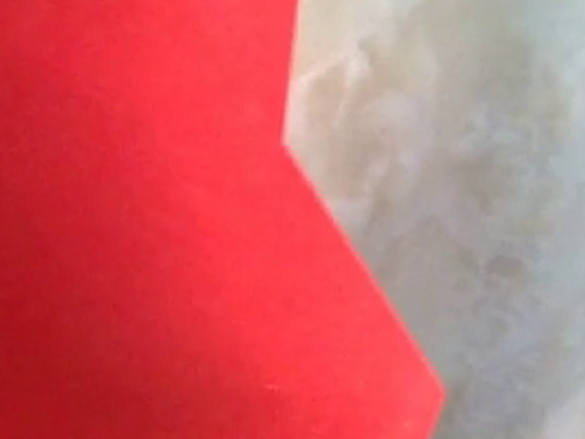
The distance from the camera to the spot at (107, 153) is 8.0cm.
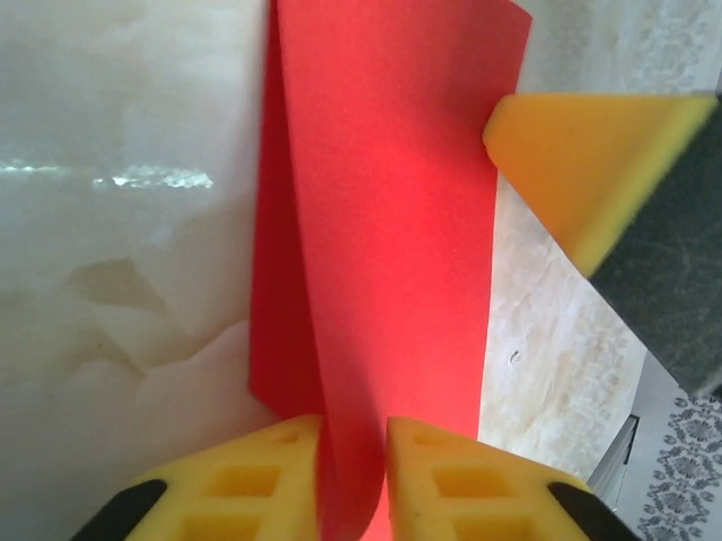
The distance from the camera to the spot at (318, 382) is 9.6cm.
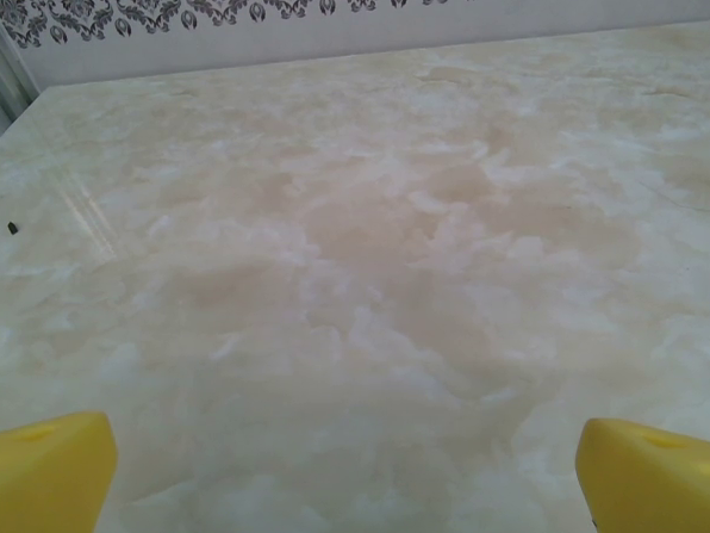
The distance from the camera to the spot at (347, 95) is 36.8cm.
